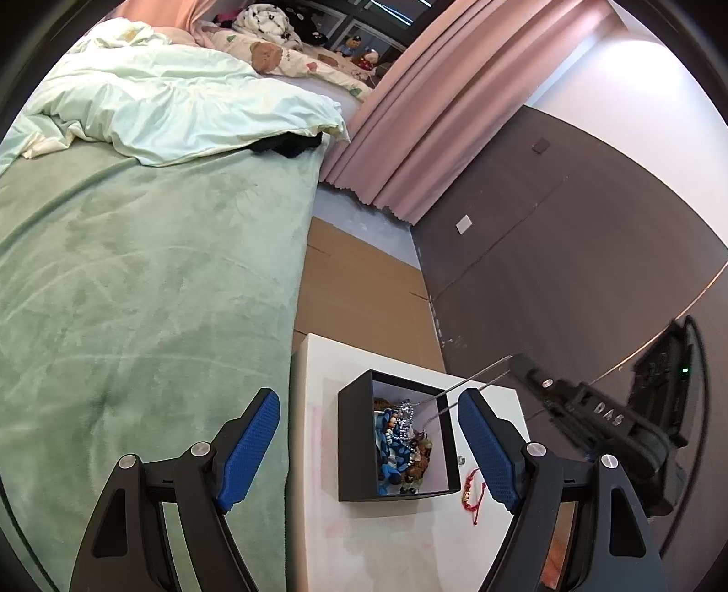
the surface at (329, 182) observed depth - 153.9 centimeters
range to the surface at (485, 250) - 120.3 centimeters
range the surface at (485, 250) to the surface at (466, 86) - 92.2 centimeters
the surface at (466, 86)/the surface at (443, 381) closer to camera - the surface at (443, 381)
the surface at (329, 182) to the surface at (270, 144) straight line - 108.3 centimeters
